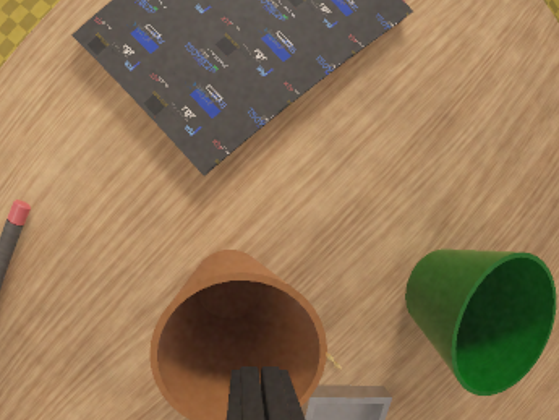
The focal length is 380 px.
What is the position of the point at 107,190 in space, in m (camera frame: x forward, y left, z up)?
(0.234, 0.113, 0.016)

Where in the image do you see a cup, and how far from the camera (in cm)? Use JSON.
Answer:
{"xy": [234, 336], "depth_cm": 22.4}

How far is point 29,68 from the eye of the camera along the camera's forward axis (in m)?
0.218

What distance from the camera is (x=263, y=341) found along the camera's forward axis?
207 millimetres

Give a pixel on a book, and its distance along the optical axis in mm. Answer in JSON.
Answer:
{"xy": [240, 25], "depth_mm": 226}

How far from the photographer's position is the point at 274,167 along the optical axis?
25.2 centimetres

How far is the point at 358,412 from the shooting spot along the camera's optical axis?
0.274 metres

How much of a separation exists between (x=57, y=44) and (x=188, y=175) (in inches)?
5.45

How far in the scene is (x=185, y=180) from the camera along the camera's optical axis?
0.795 ft

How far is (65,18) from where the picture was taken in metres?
0.220

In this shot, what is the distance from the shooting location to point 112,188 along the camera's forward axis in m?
0.234

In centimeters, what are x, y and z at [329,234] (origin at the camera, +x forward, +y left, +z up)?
(26.1, -3.5, -1.6)

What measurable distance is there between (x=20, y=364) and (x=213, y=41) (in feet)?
0.910

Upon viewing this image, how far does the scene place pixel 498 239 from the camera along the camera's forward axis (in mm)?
287
